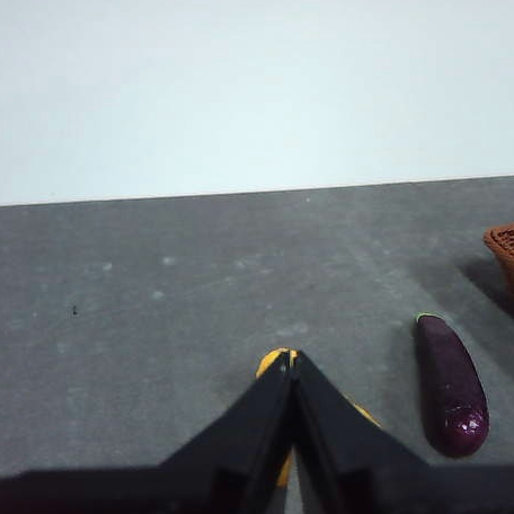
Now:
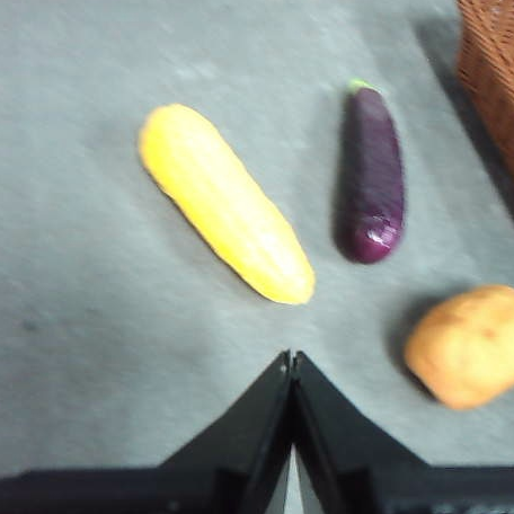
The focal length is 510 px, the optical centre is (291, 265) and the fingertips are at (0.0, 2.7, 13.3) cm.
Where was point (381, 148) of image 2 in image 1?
[450, 354]
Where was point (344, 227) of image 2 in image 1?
[434, 425]
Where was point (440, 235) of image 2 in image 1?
out of view
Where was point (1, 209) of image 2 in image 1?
[155, 445]
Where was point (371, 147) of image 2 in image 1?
[440, 354]
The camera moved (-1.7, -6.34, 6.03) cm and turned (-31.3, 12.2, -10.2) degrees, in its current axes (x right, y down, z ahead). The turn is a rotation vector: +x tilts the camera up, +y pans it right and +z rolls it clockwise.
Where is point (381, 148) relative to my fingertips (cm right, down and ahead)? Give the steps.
Same point in image 1: (450, 354)
Lens distortion: small
Without the rotation = (450, 354) rotated by (31.3, -12.2, 10.2) degrees = (346, 86)
Parallax in y = 86 - 148 = -62 px
Pixels from centre = 86 - 265 = -179 px
Depth = (focal length * move down - pixels from centre * move ahead) / parallax = (510 * (-6.34) - (-179) * 6.03) / (-62) = (-3233.4 - (-1079.37)) / (-62) = -2154.03 / (-62) = 34.7 cm
Right of the camera = (x - centre x) * depth / focal length = (381 - 291) * 34.7 / 510 = 6.1 cm
Down from the camera = (y - centre y) * depth / focal length = (148 - 265) * 34.7 / 510 = -8.0 cm
From the fingertips = (right, down, depth) - fingertips = (6.1, -8.0, 34.7) - (0.0, 2.7, 13.3) = (6.1, -10.7, 21.4) cm
Would closing now pinch that exact spot? no
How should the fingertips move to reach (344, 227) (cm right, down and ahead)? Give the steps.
Same point in image 1: (434, 425)
Lens distortion: small
Without the rotation = (434, 425) rotated by (31.3, -12.2, 10.2) degrees = (314, 151)
Parallax in y = 151 - 227 = -76 px
Pixels from centre = 151 - 265 = -114 px
Depth = (focal length * move down - pixels from centre * move ahead) / parallax = (510 * (-6.34) - (-114) * 6.03) / (-76) = (-3233.4 - (-687.42)) / (-76) = -2545.98 / (-76) = 33.5 cm
Right of the camera = (x - centre x) * depth / focal length = (344 - 291) * 33.5 / 510 = 3.5 cm
Down from the camera = (y - centre y) * depth / focal length = (227 - 265) * 33.5 / 510 = -2.5 cm
From the fingertips = (right, down, depth) - fingertips = (3.5, -2.5, 33.5) - (0.0, 2.7, 13.3) = (3.5, -5.2, 20.2) cm
Would closing now pinch that exact spot? no
